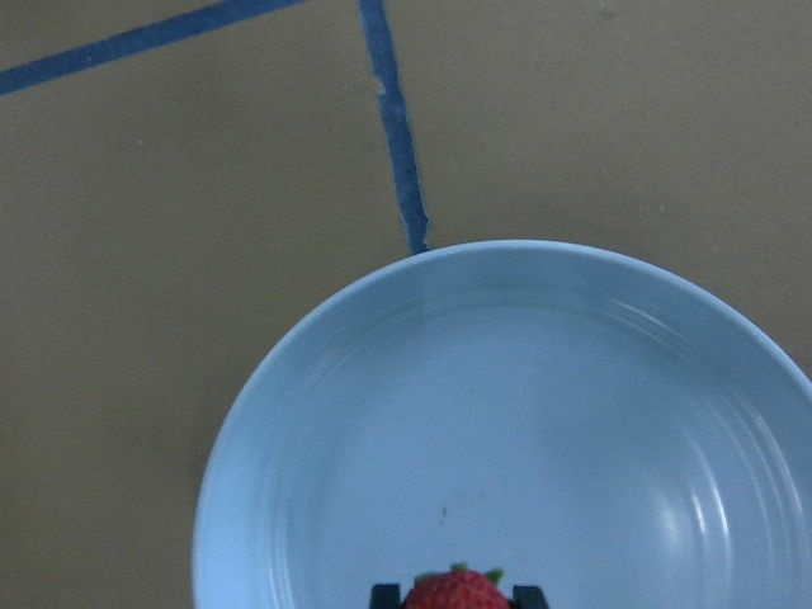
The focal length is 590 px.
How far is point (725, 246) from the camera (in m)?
0.190
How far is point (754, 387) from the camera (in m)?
0.176
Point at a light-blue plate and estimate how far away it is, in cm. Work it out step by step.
Position in the image: (546, 411)
Edges: (502, 241), (502, 567)
Size in the image = 567 - 241 = 326 px
Actual size ~ 10.6 cm
Distance from the camera = focal length * actual size / size in the image = 590 * 10.6 / 326 = 19.2 cm
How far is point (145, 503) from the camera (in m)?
0.218
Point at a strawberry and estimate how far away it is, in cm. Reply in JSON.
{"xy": [461, 589], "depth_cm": 14.0}
